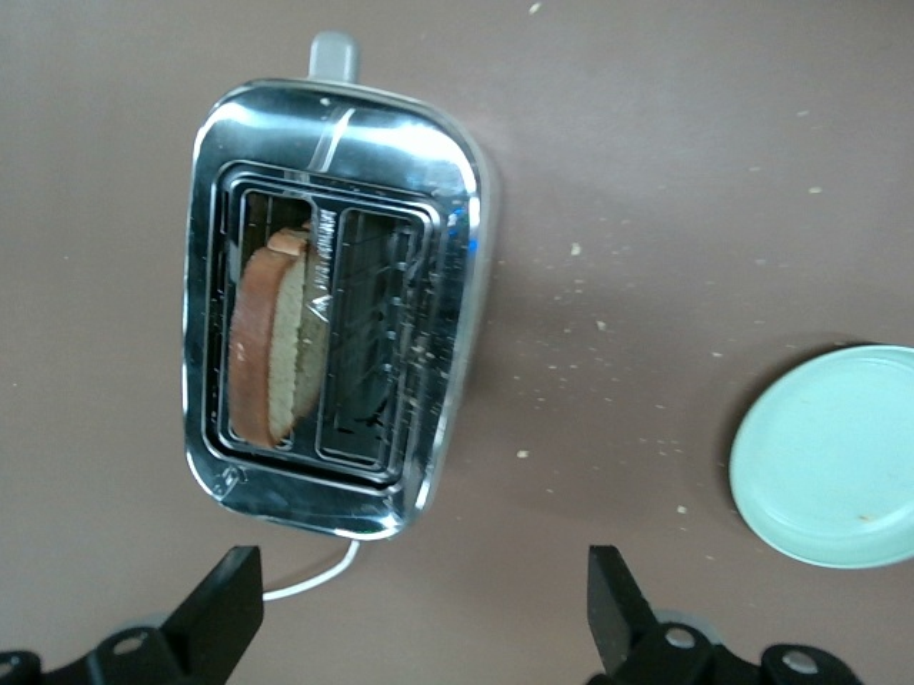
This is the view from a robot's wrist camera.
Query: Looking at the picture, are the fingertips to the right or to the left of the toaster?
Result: right
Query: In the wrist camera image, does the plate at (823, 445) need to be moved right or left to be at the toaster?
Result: left
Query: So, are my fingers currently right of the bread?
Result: yep
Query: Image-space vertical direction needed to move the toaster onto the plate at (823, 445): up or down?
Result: down
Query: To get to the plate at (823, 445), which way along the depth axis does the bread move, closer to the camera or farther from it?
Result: farther
